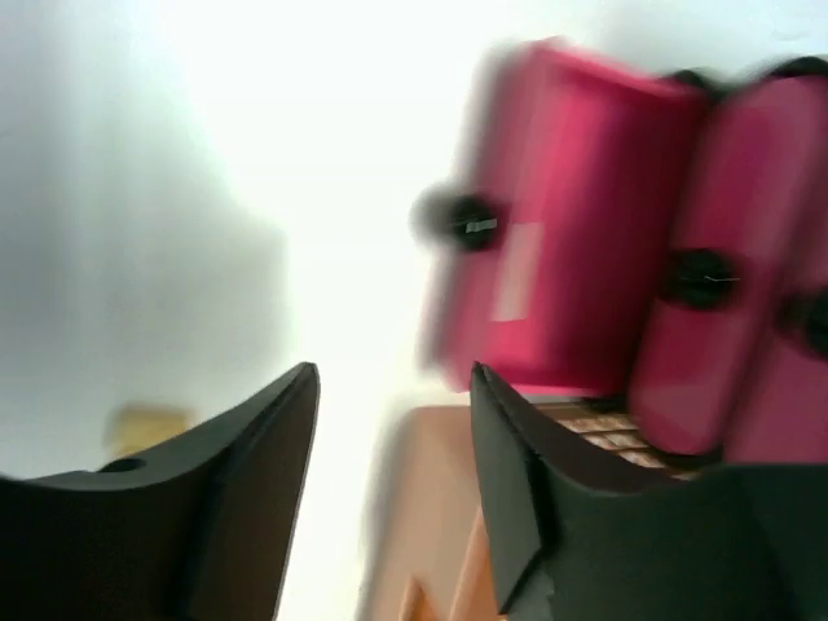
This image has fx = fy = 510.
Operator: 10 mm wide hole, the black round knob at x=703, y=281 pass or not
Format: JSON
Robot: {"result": false}
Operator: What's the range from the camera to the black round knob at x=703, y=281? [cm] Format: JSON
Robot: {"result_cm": 23}
